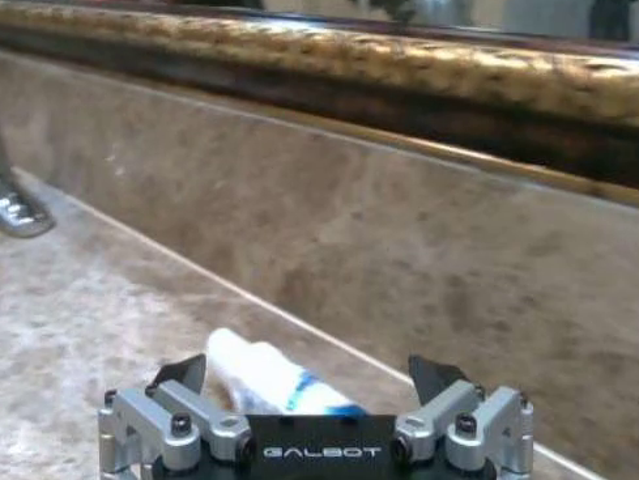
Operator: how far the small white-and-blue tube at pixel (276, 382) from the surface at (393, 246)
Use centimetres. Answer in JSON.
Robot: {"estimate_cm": 10.7}
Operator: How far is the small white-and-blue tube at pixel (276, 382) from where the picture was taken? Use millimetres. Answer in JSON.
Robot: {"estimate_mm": 252}
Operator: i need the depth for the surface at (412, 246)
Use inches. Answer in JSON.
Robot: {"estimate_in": 11.4}
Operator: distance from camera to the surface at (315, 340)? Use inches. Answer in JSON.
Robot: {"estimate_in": 13.5}
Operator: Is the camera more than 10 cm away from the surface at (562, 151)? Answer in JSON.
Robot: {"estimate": true}
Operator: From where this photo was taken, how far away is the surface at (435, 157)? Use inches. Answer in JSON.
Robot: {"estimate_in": 10.5}
